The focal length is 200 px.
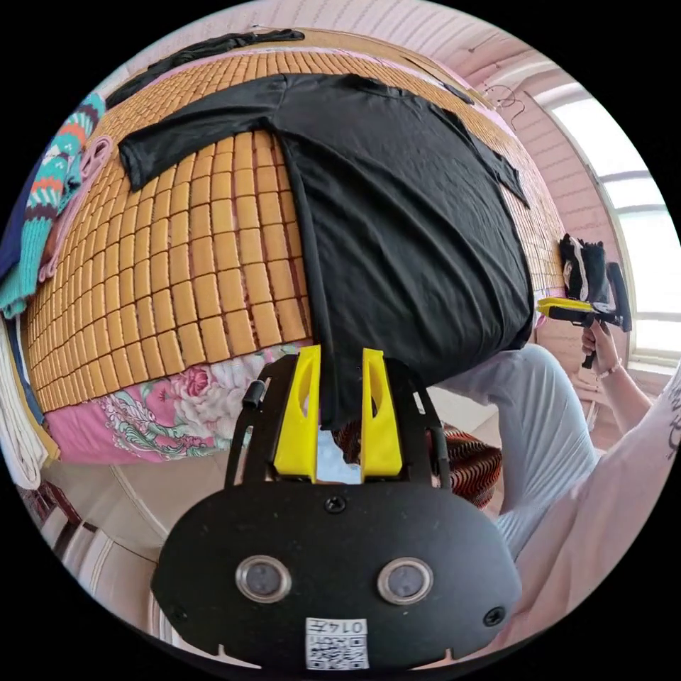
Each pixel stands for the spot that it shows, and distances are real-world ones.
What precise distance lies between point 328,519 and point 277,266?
189 mm

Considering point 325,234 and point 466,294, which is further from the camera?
point 466,294

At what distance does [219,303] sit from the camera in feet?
0.51

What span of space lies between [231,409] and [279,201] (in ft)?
0.69

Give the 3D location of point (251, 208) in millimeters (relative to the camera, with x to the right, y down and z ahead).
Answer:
(-91, -139, 158)

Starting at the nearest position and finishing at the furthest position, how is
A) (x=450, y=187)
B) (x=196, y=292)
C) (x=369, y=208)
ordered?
(x=196, y=292) < (x=369, y=208) < (x=450, y=187)

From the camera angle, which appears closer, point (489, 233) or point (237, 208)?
point (237, 208)

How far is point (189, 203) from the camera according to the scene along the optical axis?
0.13 m

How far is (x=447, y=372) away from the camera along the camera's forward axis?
0.26 meters

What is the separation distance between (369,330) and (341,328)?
0.03 meters

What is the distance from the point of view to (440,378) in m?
0.26

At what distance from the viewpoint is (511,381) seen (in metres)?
0.34

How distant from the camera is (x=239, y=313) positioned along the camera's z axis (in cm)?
16.3

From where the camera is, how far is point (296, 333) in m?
0.18

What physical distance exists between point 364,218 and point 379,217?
0.072 ft

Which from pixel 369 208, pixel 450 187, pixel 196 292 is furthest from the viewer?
pixel 450 187

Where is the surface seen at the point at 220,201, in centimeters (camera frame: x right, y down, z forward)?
(-12.3, -14.6, 14.5)

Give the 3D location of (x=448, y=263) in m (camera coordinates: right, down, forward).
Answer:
(0.134, -0.107, 0.220)

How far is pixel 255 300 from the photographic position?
16.8cm

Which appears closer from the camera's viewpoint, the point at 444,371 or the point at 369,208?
the point at 369,208

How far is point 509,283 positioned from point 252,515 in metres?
0.43

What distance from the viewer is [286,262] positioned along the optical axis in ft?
0.57

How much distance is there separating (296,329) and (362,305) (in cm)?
6.6
